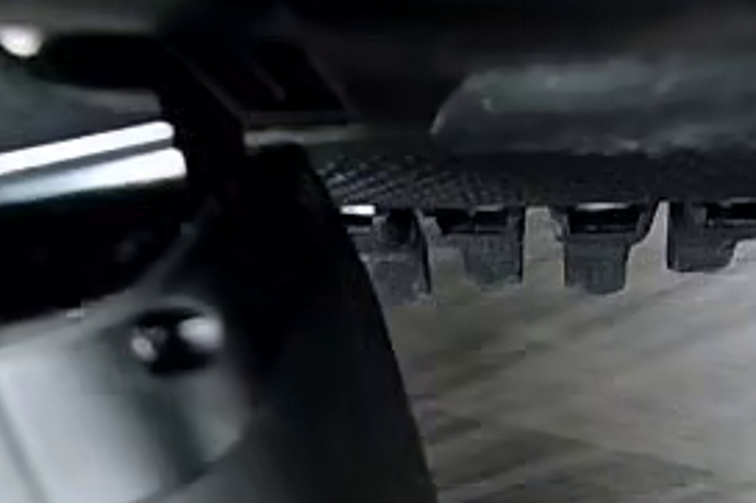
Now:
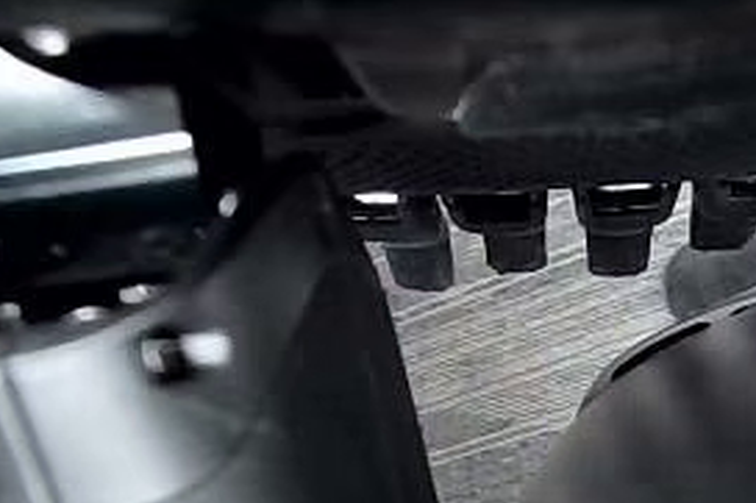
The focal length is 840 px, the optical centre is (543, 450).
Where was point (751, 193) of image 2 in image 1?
on the gripper
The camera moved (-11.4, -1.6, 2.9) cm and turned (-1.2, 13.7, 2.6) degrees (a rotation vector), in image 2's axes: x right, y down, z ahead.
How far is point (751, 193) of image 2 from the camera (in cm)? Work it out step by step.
In image 1: it moves with the camera, so can't triangulate
Depth ≈ 11.3 cm
